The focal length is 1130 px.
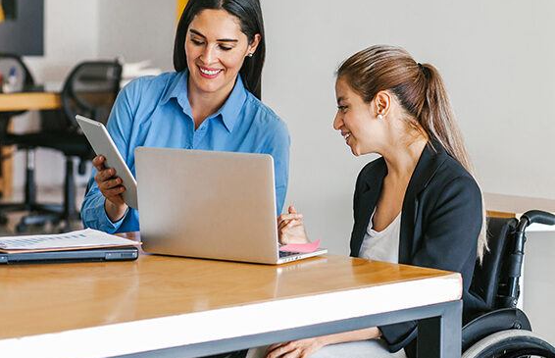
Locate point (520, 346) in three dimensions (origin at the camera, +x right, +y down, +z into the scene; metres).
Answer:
(0.46, 0.32, 2.12)

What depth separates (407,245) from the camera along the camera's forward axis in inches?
84.7

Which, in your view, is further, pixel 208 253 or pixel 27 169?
pixel 27 169

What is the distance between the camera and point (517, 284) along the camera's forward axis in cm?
225

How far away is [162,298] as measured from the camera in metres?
1.56

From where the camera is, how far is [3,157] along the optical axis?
7.49 metres

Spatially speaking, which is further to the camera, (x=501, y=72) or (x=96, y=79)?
(x=96, y=79)

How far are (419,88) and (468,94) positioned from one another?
95 centimetres

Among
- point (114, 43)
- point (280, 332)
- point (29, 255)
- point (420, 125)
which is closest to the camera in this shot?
point (280, 332)

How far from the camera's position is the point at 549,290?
10.0 feet

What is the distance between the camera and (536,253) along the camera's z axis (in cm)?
307

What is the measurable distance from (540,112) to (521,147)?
0.11 m

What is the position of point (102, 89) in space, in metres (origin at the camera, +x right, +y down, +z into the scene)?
(-1.02, -0.52, 6.64)

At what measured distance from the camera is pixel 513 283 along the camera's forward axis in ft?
7.37

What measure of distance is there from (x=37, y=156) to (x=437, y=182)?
6.24 meters

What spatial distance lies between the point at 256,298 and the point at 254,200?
304 millimetres

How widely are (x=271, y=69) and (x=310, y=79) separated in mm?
206

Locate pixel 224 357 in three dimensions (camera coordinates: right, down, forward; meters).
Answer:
(-0.11, 0.37, 2.38)

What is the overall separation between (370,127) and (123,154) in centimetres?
61

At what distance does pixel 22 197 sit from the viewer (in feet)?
25.5

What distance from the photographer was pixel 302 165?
372 centimetres

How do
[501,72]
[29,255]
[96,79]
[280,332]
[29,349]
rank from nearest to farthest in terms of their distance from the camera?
[29,349] < [280,332] < [29,255] < [501,72] < [96,79]

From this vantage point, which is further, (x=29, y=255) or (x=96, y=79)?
(x=96, y=79)
